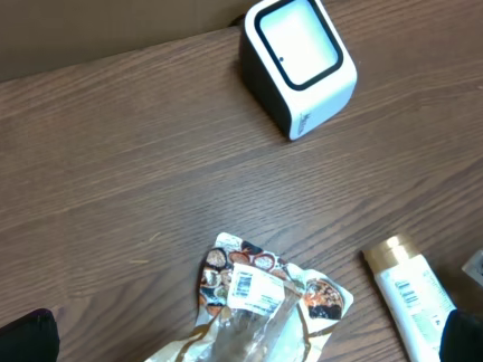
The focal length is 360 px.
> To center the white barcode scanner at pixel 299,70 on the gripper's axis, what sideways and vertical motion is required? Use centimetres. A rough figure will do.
right: 5 cm, up: 3 cm
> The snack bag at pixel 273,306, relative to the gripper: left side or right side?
right
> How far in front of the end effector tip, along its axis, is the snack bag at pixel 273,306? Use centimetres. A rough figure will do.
roughly 17 cm
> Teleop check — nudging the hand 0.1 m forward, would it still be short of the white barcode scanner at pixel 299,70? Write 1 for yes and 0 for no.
1
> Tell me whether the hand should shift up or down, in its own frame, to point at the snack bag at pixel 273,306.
down
